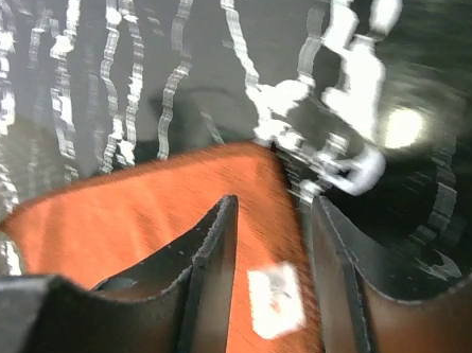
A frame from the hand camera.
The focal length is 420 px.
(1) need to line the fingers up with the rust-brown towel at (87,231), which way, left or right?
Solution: left
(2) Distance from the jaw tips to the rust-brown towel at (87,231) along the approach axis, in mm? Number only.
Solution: 50
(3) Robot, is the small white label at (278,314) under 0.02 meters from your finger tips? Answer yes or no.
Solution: No
